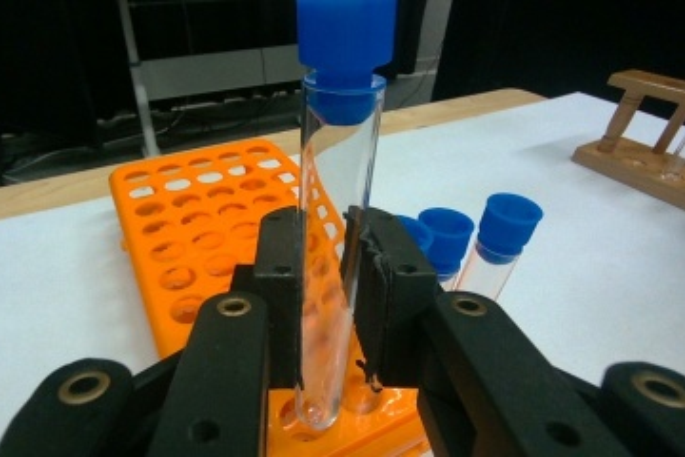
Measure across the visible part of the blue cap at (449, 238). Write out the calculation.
Actual span ≈ 2.0 cm
Edges: (443, 207), (456, 271)
Span in pixels = sqrt((456 - 443)^2 + (271 - 207)^2) = 65 px
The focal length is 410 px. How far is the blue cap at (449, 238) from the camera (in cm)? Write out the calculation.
Distance from the camera = focal length * actual span / span in pixels = 410 * 2.0 / 65 = 12.6 cm
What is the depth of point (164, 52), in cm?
173.6
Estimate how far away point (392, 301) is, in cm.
7.4
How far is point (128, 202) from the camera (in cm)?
25.7
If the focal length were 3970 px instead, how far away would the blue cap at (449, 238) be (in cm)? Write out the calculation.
Distance from the camera = focal length * actual span / span in pixels = 3970 * 2.0 / 65 = 122.2 cm
